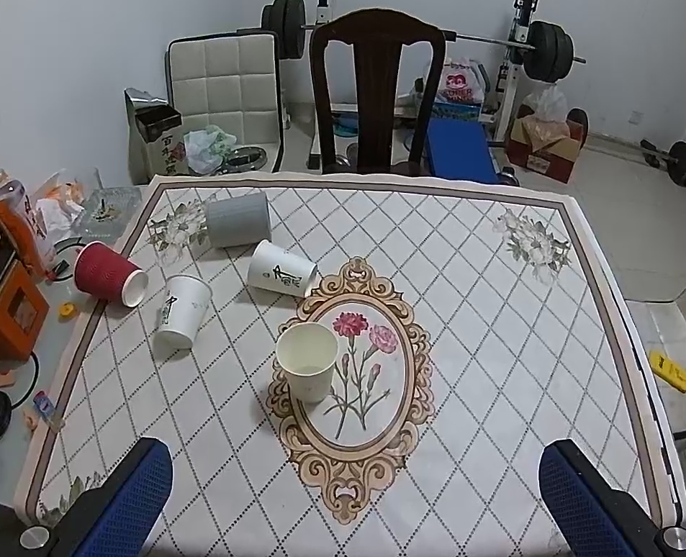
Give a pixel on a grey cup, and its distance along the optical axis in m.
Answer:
[237, 219], 0.687 m

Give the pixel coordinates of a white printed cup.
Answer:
[281,270]

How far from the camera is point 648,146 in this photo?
244.1 centimetres

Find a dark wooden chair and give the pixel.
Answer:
(376, 93)

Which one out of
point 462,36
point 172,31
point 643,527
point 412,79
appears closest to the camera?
point 643,527

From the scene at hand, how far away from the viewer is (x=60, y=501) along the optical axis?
0.431 m

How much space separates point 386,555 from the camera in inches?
16.19

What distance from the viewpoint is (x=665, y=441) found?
484 millimetres

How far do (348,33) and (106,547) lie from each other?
1389 millimetres

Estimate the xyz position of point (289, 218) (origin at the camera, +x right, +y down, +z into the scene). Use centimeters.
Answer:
(-9.5, -10.8, 78.6)

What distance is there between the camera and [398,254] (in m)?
0.726

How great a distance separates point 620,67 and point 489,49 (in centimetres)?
86.1

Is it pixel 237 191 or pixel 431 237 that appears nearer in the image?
pixel 431 237

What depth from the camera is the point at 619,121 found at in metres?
2.377

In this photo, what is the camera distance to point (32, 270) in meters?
0.677

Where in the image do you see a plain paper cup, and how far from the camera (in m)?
[308, 361], 0.498 m

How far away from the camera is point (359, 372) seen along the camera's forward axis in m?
0.573

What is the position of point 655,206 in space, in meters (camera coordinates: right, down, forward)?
(1.828, -0.463, 2.122)

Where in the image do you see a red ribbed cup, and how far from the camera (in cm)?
(110, 273), 61.0 cm

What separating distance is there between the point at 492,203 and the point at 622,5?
2153mm

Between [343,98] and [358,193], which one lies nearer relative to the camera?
[358,193]

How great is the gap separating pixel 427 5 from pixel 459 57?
36.5 cm

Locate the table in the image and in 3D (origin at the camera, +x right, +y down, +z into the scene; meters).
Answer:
[502,439], at (0.201, 0.199, 0.505)
